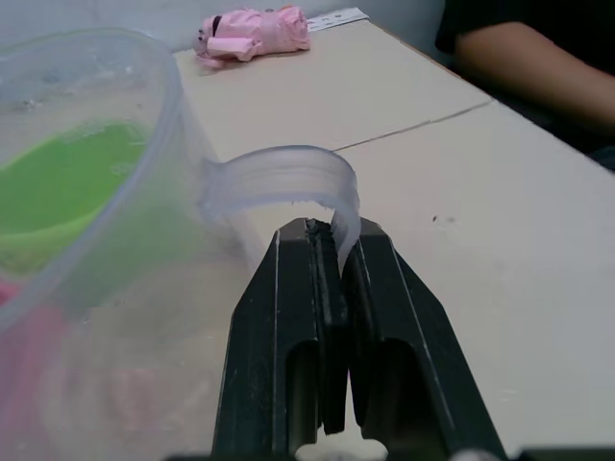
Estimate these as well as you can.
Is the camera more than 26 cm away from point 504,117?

Yep

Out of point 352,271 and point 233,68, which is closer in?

Point 352,271

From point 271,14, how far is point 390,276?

About 54.5 cm

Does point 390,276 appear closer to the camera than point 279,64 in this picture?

Yep

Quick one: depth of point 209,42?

About 50.8 cm

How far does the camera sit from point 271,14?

About 51.4 cm

